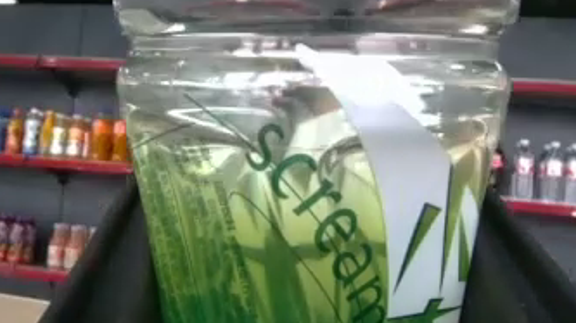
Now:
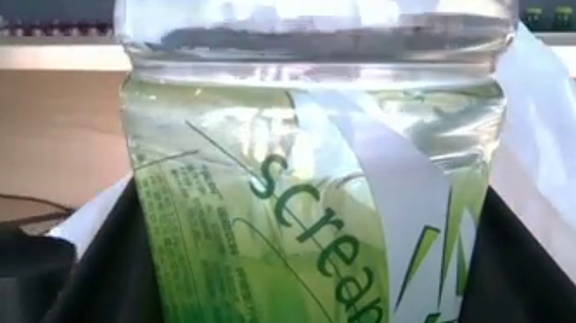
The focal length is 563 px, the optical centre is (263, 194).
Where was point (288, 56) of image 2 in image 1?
moved
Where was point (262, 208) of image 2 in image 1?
moved
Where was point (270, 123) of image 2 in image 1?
moved
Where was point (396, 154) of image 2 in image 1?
moved
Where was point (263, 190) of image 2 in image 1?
moved
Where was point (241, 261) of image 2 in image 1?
moved
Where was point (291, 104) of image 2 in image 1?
moved
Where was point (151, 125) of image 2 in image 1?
moved
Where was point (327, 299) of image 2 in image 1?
moved
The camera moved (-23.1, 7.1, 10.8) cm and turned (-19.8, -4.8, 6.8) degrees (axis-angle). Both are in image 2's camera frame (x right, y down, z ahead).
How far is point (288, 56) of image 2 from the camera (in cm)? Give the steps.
Same point in image 1: it moved, so can't triangulate
Depth by eye: about 8.0 cm
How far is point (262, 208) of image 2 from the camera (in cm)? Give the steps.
Same point in image 1: it moved, so can't triangulate
Depth by eye: about 8.1 cm
